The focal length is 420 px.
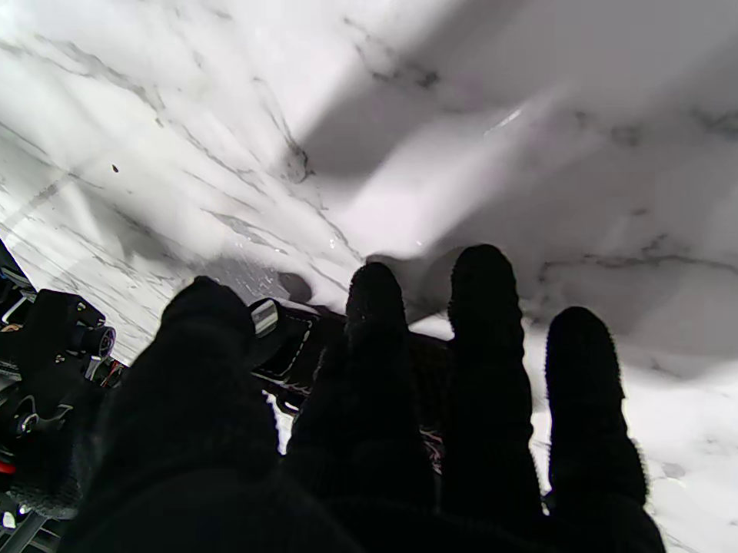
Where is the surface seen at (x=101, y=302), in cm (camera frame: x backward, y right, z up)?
(-44.1, -26.8, -2.7)

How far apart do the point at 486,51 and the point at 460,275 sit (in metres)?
0.052

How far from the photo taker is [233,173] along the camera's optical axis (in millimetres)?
143

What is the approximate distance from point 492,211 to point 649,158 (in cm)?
3.5

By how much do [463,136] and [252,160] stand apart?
0.070m

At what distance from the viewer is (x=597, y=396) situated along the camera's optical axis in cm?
9.1

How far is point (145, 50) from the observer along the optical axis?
0.118m

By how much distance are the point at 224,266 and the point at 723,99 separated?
0.195 meters

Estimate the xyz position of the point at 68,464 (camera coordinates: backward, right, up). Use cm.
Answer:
(-19.5, -13.5, -8.5)

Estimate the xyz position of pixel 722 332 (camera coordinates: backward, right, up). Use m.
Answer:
(-0.092, 0.084, -0.013)

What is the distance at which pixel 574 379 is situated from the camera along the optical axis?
94 mm

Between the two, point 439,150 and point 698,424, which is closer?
point 439,150

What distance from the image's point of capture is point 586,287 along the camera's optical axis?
103mm

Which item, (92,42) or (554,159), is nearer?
(554,159)

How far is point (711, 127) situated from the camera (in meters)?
0.064

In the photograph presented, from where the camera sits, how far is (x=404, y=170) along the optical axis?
104mm

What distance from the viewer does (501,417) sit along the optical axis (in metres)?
0.089

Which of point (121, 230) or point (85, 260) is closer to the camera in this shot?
point (121, 230)

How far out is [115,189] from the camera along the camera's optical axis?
0.200 meters

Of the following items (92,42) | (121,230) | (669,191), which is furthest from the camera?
(121,230)

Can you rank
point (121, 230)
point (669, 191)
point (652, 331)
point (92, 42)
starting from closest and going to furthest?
point (669, 191)
point (652, 331)
point (92, 42)
point (121, 230)

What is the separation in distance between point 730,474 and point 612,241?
0.379 ft

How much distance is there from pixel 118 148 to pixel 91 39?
50mm
